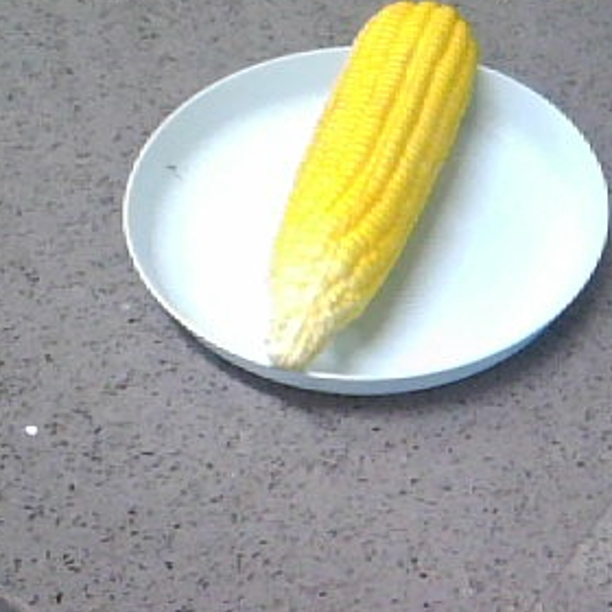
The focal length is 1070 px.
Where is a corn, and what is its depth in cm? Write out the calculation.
Location: (387, 127)
Endpoints: (304, 159), (419, 211)
Size in the image = √((419 − 304)² + (211 − 159)²) = 126 px
Actual size ≈ 4.5 cm
Distance from the camera = focal length × actual size ÷ size in the image = 1070 × 4.5 ÷ 126 = 38.2 cm
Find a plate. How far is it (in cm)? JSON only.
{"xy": [505, 243], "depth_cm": 42.0}
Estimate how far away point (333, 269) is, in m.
0.36
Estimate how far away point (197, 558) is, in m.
0.34
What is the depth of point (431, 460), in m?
0.37
